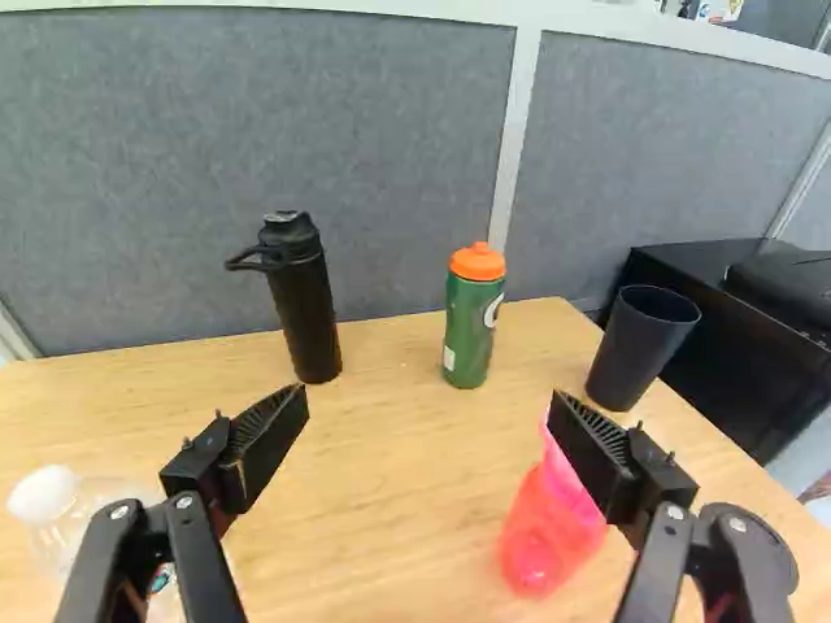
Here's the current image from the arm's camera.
Q1. which is narrower irl: the orange cap seen at (477, 262) or the matte black cup seen at (651, 321)?
A1. the orange cap

Q2. In this wrist-camera image, is the pink-red bottle seen at (555, 525) farther from the camera than the tall black bottle seen at (290, 249) or closer to it?
A2. closer

Q3. Does the pink-red bottle seen at (555, 525) have to move farther from or closer to the camera to get to the matte black cup seen at (651, 321)?
A3. farther

